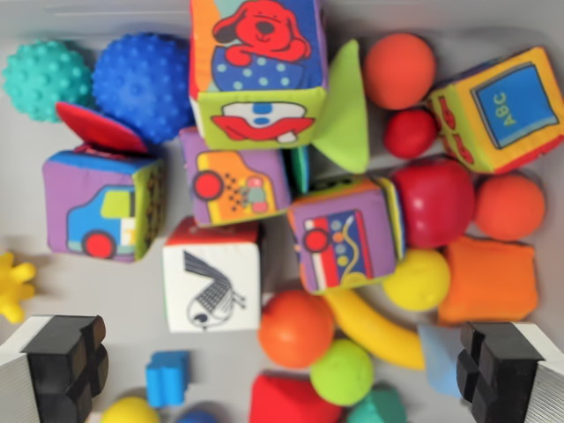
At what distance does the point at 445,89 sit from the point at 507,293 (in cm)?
18.8

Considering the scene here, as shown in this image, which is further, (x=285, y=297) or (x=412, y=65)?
(x=285, y=297)

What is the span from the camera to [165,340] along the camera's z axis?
1.546 ft

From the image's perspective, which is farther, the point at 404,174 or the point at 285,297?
the point at 285,297

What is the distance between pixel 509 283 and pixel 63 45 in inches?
16.81

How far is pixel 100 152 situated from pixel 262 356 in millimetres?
249

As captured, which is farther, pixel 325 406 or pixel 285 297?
pixel 325 406

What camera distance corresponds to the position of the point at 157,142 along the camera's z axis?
1.227ft

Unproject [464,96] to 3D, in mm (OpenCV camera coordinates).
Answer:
(130, -84, 343)

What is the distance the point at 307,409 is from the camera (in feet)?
1.44

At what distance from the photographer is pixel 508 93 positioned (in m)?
0.34

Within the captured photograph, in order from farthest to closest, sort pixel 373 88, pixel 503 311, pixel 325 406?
pixel 325 406 > pixel 503 311 > pixel 373 88

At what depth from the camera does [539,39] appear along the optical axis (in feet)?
1.17

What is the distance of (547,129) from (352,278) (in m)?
0.18

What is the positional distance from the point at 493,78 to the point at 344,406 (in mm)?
339

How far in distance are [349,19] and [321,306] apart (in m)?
0.24

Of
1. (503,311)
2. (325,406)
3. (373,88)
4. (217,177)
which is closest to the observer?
(217,177)

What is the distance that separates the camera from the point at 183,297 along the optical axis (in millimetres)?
376

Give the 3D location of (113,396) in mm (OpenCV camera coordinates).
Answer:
(-178, 190, 484)

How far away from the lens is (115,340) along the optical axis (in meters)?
0.47

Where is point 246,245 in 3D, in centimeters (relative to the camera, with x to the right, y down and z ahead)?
(-3.2, 2.7, 36.8)

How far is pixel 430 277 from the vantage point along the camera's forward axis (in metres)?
0.40

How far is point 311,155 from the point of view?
42.2 cm
